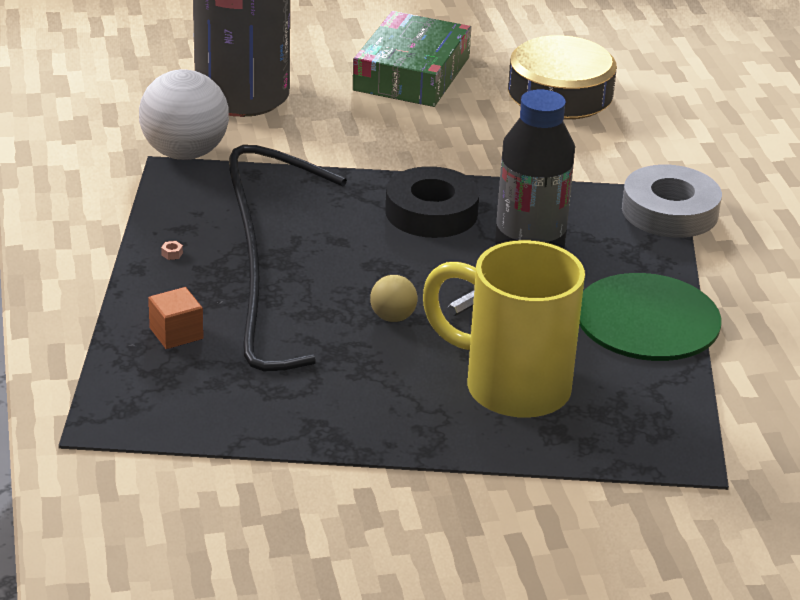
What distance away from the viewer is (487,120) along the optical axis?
1.509 m

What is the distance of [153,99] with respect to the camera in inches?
55.08

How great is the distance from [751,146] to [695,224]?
15.1cm

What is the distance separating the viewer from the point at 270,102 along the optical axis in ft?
4.901

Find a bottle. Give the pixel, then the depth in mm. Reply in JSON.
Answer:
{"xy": [536, 173], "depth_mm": 1302}

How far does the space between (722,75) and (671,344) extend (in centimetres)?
40.3

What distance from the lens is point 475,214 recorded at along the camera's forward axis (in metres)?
1.375

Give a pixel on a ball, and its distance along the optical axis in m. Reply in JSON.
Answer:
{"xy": [183, 114], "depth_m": 1.392}

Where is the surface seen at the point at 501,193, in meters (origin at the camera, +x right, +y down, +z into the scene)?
(0.070, -0.074, 1.331)

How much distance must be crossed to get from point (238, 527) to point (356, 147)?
443mm

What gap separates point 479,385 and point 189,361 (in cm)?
18.8

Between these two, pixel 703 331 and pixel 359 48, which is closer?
pixel 703 331

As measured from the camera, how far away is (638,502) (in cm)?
113.6

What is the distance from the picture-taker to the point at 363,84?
153.3 cm

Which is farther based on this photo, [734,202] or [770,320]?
[734,202]

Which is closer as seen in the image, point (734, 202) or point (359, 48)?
point (734, 202)

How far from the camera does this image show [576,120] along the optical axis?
1.515 meters

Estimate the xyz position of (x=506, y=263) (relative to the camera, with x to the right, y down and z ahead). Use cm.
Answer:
(6.7, -2.3, 120.3)

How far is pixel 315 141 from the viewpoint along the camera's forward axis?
1.471 m
